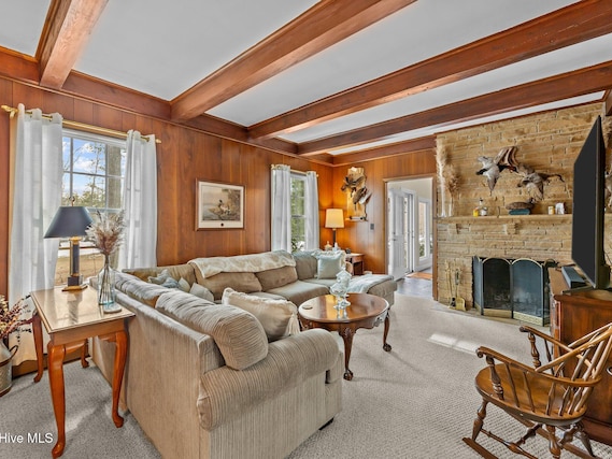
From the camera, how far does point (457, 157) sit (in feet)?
15.1

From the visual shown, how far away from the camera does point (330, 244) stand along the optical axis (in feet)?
20.2

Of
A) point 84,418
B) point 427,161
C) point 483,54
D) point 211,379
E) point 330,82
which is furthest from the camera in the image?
point 427,161

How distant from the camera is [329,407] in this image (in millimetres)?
1903

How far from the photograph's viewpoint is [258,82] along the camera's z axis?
2.54m

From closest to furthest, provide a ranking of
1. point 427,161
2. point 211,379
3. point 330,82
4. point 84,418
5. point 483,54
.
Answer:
point 211,379
point 84,418
point 483,54
point 330,82
point 427,161

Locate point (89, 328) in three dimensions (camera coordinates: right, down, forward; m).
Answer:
(-1.26, 0.57, 1.72)

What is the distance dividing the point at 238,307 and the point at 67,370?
2174mm

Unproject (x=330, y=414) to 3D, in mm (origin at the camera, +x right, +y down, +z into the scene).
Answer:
(155, 1169, 1912)

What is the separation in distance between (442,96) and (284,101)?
1765 mm

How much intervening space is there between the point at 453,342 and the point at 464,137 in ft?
9.78

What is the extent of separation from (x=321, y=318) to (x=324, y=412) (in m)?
0.72

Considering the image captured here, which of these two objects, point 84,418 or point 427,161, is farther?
point 427,161

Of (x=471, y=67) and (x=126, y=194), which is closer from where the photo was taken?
(x=471, y=67)

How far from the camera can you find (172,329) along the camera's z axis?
4.86 feet

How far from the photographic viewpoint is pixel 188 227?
3772 millimetres

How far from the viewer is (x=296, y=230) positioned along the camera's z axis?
18.0ft

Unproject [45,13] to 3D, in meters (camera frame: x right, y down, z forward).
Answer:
(-1.74, -1.44, 1.97)

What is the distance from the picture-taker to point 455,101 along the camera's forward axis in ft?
11.6

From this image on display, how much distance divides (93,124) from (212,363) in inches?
113

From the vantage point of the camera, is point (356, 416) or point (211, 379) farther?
point (356, 416)

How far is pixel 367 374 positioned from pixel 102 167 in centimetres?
330

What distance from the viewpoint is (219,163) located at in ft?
13.5
